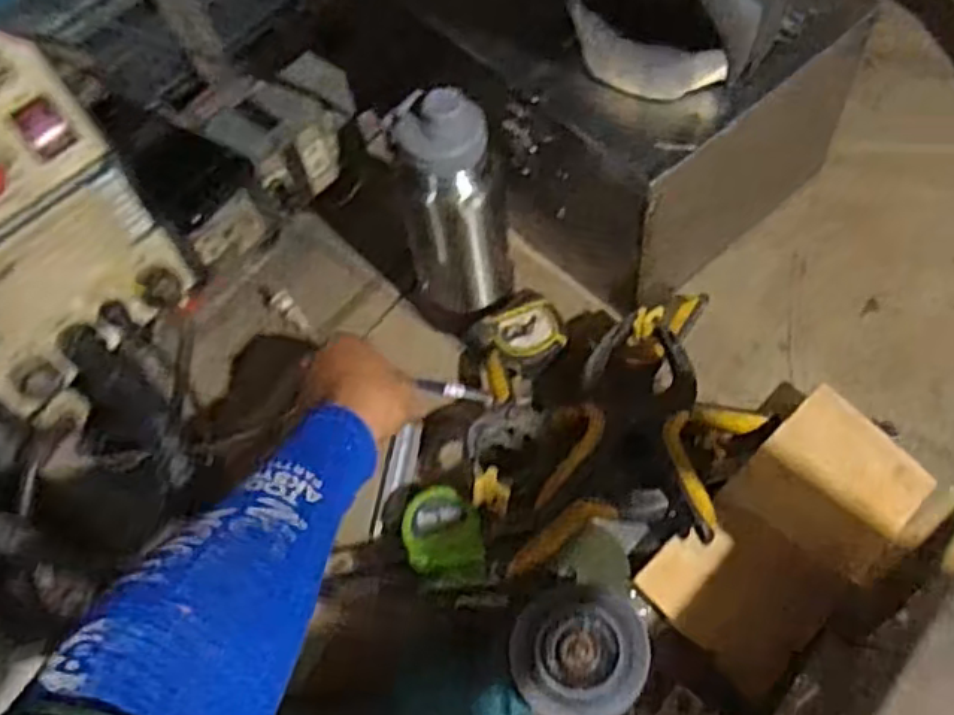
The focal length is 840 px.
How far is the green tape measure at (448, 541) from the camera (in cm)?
70.9
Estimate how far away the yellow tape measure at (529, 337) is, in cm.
80.6
